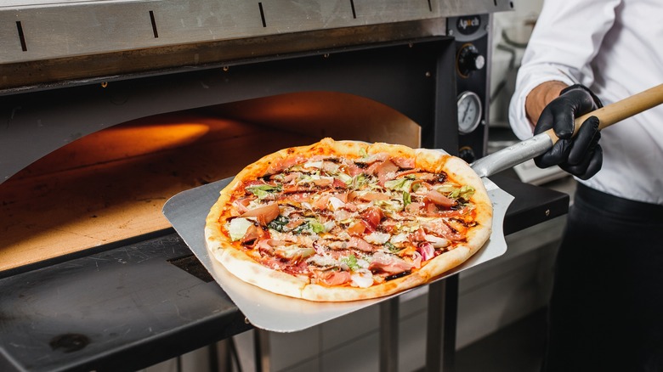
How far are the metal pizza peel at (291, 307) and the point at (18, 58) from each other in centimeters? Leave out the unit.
38.2
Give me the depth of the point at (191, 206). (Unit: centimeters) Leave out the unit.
112.9
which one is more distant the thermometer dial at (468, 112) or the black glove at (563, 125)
thermometer dial
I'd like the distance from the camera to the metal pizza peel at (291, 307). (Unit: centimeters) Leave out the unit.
96.2
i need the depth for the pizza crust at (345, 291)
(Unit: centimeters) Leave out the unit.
97.2
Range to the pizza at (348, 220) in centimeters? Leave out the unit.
112.2
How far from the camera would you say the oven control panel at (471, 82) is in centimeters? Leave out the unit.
134.7
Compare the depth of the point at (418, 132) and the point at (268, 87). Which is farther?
point at (418, 132)
